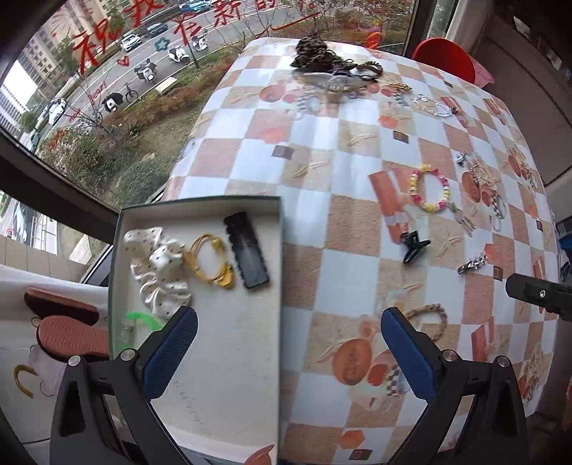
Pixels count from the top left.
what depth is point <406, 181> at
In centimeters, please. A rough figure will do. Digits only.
26
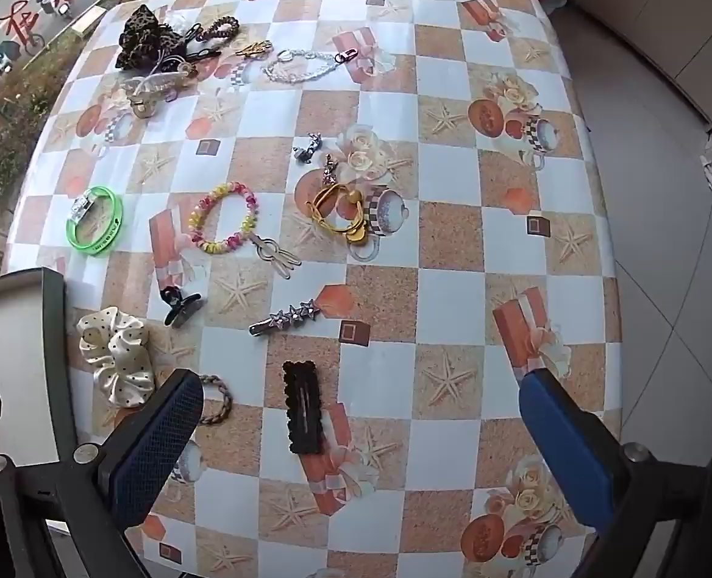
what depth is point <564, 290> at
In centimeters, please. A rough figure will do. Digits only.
32
